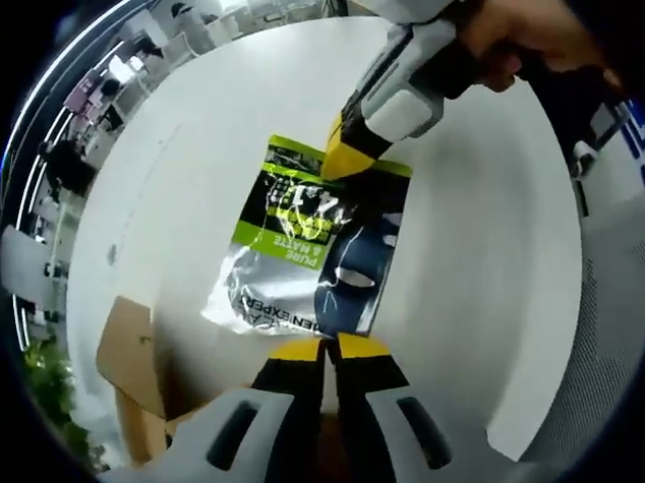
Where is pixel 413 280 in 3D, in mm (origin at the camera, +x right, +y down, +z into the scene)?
(58, 25, 128)

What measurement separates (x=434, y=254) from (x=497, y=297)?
59mm

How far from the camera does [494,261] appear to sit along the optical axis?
0.12 m

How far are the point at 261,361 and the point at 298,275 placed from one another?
7.1 cm

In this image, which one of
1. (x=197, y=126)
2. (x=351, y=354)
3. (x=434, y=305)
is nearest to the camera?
(x=351, y=354)

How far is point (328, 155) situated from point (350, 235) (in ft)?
0.18

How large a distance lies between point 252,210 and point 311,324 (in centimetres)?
10.0

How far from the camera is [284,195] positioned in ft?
0.54

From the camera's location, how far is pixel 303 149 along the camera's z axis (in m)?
0.17

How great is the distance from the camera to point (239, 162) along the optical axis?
0.640 ft

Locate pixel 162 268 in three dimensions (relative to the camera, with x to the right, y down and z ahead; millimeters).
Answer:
(-173, 30, 184)

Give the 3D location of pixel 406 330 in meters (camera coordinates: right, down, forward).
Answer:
(0.052, 0.057, 0.120)

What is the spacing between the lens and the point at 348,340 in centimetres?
10.1

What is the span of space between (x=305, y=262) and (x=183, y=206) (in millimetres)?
160

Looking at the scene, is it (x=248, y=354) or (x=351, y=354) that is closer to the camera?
(x=351, y=354)

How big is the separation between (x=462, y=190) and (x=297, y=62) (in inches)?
11.73

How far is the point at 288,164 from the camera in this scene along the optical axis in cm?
17.0

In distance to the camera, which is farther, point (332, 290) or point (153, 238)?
point (153, 238)

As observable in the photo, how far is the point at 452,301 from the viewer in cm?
11.8

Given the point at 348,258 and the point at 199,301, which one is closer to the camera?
the point at 348,258

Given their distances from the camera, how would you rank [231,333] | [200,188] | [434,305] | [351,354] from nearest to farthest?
[351,354] < [434,305] < [231,333] < [200,188]

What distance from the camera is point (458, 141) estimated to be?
14.8 centimetres

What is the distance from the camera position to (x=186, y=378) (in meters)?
0.14
